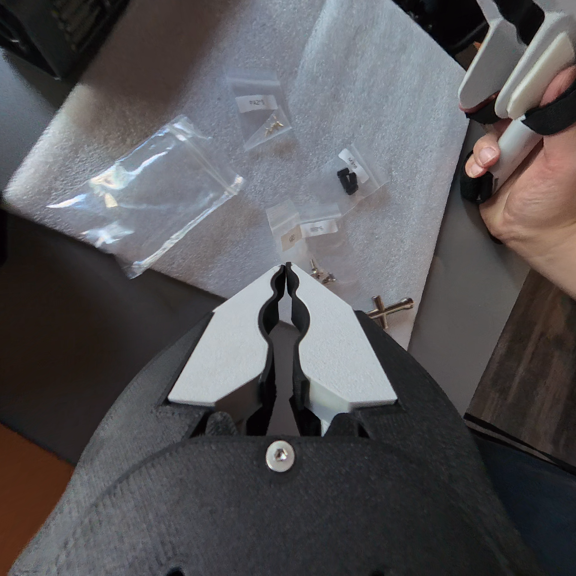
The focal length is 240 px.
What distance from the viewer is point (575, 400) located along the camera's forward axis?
1.478 m

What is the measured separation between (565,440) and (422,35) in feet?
7.331

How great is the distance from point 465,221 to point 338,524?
282 millimetres

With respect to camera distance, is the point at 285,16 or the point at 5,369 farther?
the point at 285,16

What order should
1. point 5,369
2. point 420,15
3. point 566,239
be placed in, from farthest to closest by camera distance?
point 420,15
point 566,239
point 5,369

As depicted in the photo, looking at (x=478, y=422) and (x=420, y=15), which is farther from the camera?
(x=420, y=15)

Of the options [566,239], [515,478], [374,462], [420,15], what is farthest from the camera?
[420,15]

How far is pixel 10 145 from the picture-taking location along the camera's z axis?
0.132 m

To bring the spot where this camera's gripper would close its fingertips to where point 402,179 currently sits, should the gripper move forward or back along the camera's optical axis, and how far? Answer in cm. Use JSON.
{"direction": "forward", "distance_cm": 6.3}

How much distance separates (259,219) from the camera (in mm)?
171

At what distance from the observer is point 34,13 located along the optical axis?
0.113 meters

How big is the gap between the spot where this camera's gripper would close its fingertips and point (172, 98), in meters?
0.132

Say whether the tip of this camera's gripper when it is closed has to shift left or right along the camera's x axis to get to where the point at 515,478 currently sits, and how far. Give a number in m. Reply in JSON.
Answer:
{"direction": "right", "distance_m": 0.328}

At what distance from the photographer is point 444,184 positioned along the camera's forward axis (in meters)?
0.230

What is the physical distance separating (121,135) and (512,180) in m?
0.313

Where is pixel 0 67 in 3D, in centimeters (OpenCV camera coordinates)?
(-15.8, -12.1, 13.3)

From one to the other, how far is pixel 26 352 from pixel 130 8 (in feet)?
0.708

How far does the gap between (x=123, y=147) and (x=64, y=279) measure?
0.281 feet

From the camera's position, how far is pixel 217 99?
167mm

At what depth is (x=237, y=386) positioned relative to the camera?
6.8cm

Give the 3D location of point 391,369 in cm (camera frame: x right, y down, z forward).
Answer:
(3.1, 2.4, 7.3)

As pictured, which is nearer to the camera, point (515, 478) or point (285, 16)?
point (285, 16)

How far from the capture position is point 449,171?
0.234 metres

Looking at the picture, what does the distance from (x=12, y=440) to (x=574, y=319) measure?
7.882ft

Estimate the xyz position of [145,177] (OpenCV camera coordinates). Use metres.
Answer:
(-0.087, -0.068, 0.148)

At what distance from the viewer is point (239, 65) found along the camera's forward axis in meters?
0.173

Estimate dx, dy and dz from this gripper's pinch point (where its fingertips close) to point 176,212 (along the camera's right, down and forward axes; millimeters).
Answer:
(-70, -33, 0)
